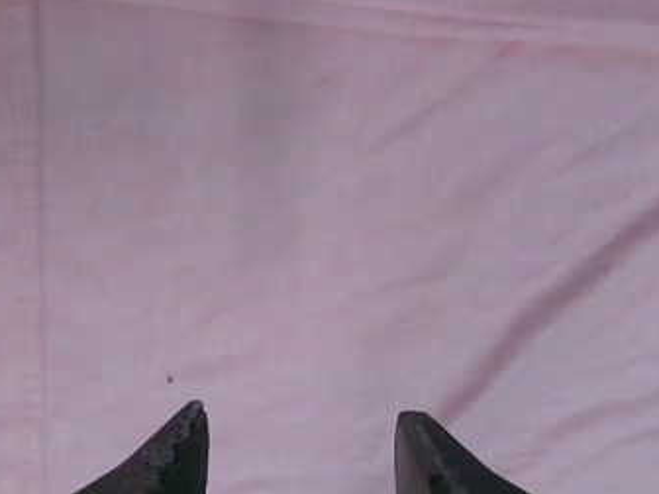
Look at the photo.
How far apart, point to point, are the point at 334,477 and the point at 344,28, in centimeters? 15.1
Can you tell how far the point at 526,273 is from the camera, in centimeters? 24.7
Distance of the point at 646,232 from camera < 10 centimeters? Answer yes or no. No
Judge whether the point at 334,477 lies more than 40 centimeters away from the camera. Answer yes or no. No
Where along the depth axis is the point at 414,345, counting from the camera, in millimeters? 250
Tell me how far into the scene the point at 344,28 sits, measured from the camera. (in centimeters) 20.2
